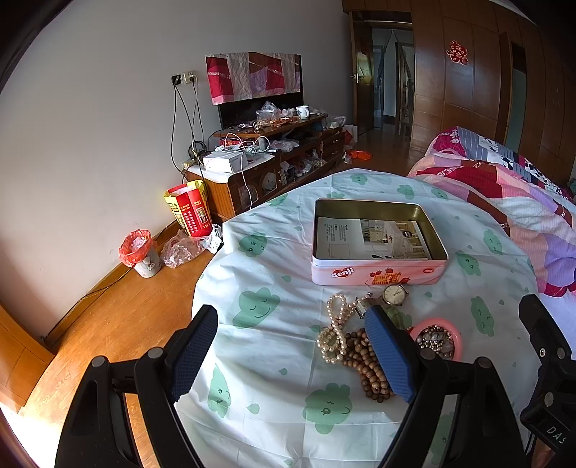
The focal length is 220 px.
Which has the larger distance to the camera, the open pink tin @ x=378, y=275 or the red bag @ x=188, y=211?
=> red bag
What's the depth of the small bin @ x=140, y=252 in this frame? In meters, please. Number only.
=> 1.012
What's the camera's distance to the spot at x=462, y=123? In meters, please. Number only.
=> 1.823
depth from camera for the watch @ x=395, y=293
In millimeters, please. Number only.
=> 266
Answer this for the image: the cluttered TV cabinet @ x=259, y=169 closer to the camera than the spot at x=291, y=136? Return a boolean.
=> true
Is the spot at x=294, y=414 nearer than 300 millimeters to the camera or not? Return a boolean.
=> true
